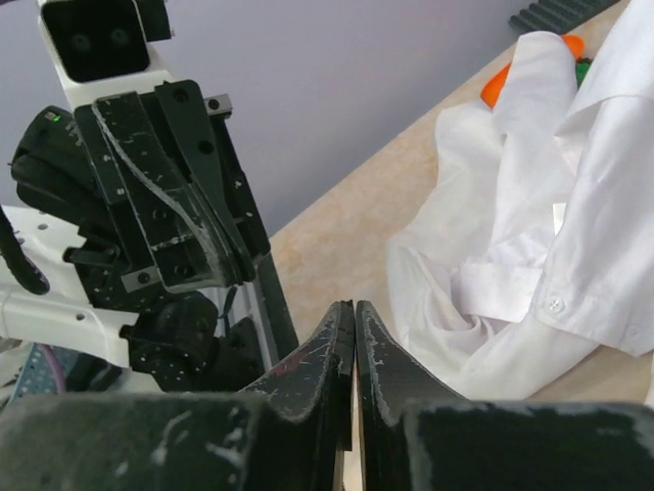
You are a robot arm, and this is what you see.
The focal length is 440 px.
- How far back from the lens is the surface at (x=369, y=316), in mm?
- 123 mm
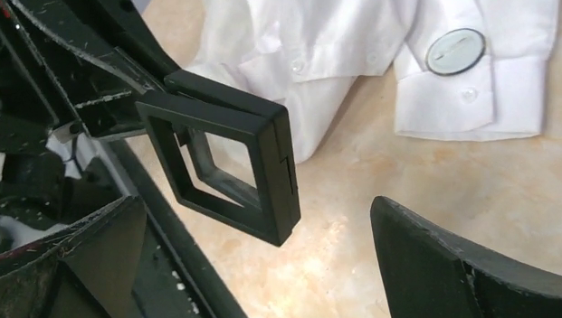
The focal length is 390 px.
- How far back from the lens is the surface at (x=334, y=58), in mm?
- 308 mm
